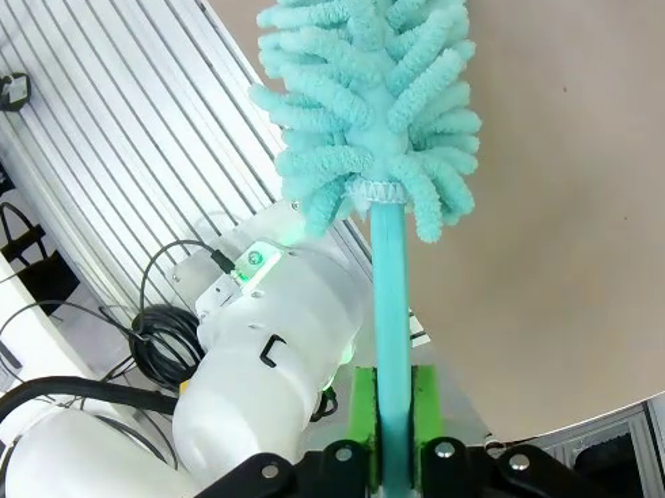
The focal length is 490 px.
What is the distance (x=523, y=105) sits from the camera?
0.293m

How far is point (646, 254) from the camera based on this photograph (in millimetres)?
312

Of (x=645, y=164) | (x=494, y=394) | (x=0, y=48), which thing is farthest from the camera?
(x=0, y=48)

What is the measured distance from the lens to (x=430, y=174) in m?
0.124

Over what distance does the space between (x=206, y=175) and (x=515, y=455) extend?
19.82 inches

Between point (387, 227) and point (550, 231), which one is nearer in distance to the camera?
point (387, 227)

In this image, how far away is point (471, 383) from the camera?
1.349 feet

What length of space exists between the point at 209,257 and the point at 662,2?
52.9 cm

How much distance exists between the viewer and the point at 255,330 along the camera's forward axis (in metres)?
0.445

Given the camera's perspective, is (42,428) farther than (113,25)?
No

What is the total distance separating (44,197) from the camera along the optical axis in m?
0.636

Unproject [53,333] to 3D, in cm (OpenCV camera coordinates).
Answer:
(-40.8, 12.1, 62.6)

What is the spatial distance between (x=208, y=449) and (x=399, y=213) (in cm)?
30.9

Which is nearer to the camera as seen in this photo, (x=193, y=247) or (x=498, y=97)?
(x=498, y=97)

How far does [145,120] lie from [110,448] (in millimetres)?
386

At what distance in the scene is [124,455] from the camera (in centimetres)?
28.6

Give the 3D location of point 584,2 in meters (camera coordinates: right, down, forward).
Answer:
(0.155, -0.156, 0.249)

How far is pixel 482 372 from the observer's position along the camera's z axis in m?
0.402

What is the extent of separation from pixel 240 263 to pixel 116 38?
0.307 m

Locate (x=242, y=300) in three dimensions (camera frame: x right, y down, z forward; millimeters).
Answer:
(-91, 52, 483)

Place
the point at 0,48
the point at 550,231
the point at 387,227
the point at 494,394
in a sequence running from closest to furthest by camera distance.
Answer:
the point at 387,227 < the point at 550,231 < the point at 494,394 < the point at 0,48

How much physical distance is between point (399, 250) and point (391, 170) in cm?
2.0

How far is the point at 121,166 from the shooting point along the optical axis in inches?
22.54
